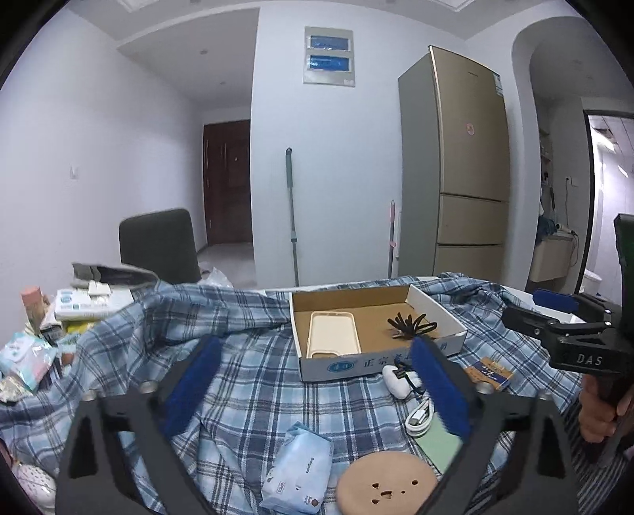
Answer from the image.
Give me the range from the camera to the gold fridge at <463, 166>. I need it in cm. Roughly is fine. 96 centimeters.
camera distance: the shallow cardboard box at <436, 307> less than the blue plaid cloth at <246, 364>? No.
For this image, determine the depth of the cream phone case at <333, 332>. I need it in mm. 372 millimeters.
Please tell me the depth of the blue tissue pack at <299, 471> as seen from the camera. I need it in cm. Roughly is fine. 13 centimeters.
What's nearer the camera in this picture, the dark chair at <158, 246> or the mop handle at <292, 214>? The dark chair.
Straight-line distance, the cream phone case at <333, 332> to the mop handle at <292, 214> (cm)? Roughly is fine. 115 centimeters.
